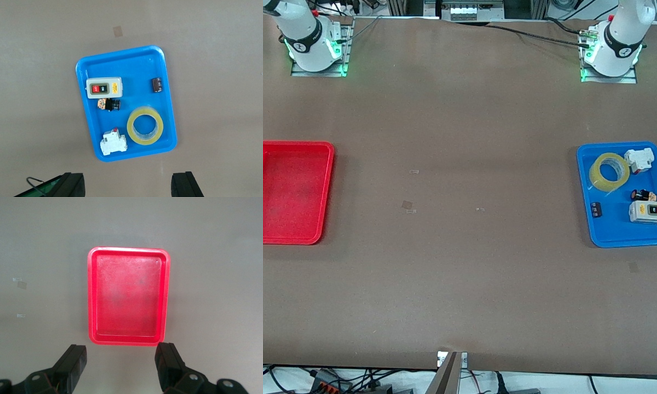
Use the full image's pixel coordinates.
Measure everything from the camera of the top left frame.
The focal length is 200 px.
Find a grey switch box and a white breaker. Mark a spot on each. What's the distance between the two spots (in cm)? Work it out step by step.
Grey switch box: at (104, 87), depth ≈ 57.1 cm
White breaker: at (114, 143), depth ≈ 62.1 cm
Gap in the image plane ≈ 16.9 cm
Depth gap = 62.1 − 57.1 = 5.0 cm
Distance = √(gap in the image plane² + depth gap²) = √(16.9² + 5.0²) = 17.6 cm
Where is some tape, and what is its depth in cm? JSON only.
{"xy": [145, 126], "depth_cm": 65.3}
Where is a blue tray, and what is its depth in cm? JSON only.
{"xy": [165, 85], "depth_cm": 59.9}
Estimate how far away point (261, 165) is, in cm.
68.7
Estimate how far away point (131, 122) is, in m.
0.598
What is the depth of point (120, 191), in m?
0.696
